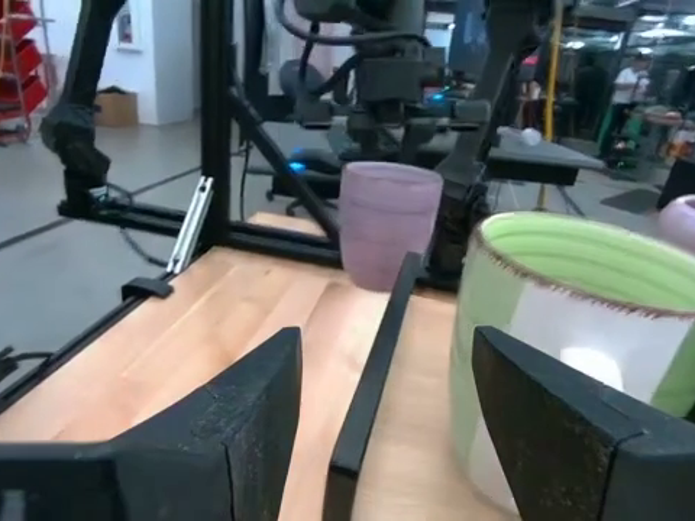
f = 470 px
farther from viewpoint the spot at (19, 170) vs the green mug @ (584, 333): spot at (19, 170)
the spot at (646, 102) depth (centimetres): 456.9
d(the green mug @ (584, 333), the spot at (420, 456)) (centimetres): 11.1
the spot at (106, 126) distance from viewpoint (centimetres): 482.5
